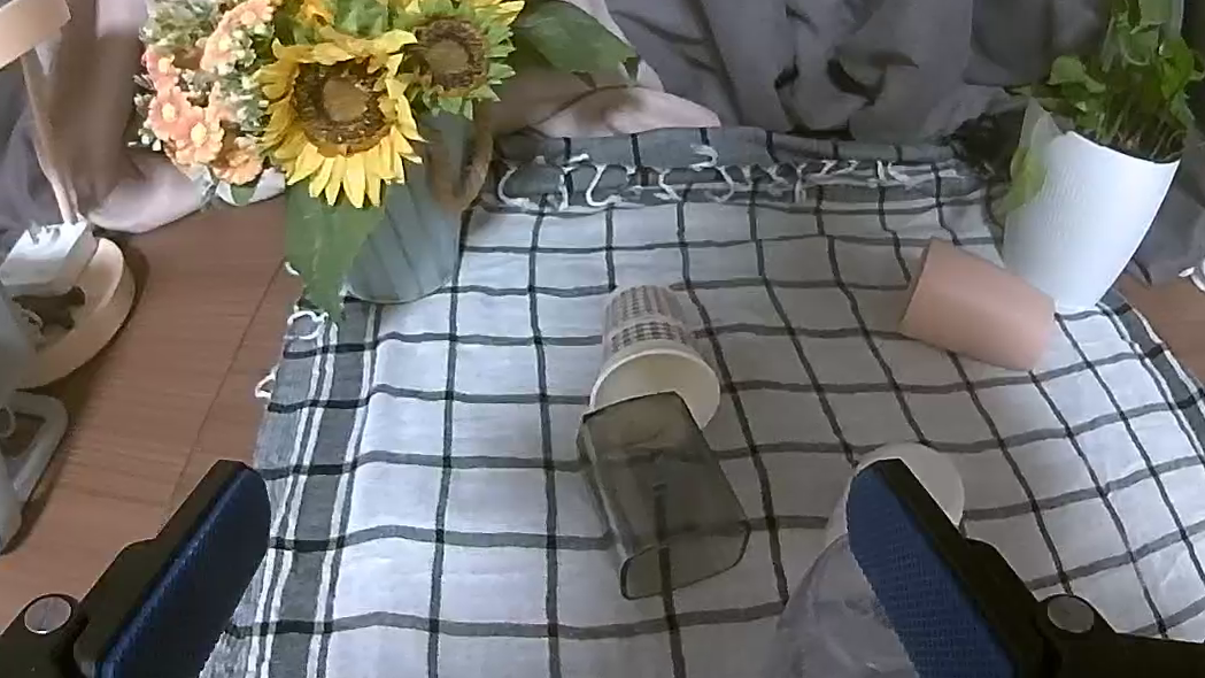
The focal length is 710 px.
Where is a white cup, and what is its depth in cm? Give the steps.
Pixel: (651, 354)
Opposite edges: (603, 343), (704, 360)
Apparent span = sqrt((704 - 603)**2 + (360 - 343)**2) = 102 px
Real span ~ 5.7 cm
Depth = focal length * real span / apparent span = 710 * 5.7 / 102 = 39.7 cm
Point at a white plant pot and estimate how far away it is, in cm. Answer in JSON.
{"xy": [1072, 239], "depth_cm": 43.2}
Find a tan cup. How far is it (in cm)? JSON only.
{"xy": [970, 307], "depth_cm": 40.9}
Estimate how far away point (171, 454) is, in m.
0.41
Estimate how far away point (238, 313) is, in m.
0.52
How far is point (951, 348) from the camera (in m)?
0.43
